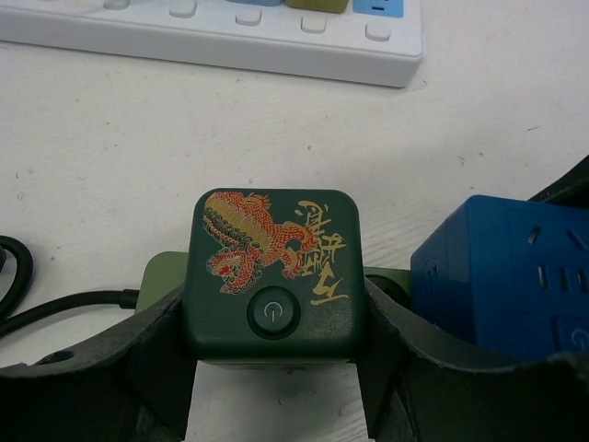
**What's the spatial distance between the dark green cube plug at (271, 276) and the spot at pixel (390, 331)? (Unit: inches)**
Roughly 1.5 in

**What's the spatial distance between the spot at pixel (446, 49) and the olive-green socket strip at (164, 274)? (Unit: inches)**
Roughly 10.0 in

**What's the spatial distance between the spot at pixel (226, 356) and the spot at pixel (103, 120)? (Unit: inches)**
Roughly 7.6 in

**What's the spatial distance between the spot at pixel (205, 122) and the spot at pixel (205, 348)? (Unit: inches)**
Roughly 6.6 in

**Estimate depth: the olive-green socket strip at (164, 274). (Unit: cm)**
Roughly 18.6 cm

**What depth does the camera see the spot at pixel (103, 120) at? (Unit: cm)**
Roughly 22.7 cm

